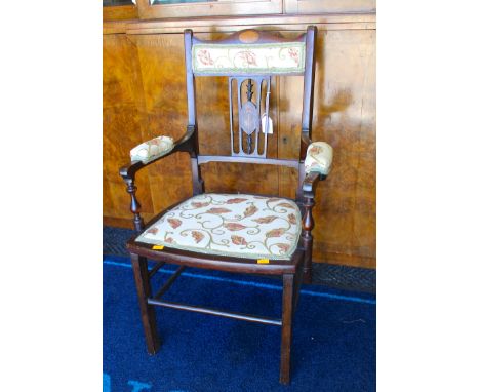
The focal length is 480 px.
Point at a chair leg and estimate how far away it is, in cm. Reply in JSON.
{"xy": [286, 327], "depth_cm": 138.7}
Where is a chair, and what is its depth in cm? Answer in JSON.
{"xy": [234, 213], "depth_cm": 150.1}
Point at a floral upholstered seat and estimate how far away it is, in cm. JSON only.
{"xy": [229, 226], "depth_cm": 143.4}
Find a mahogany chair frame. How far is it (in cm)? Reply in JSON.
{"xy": [231, 263], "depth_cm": 132.0}
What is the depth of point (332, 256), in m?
1.965
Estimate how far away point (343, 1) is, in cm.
159.0
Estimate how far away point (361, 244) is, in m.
1.895
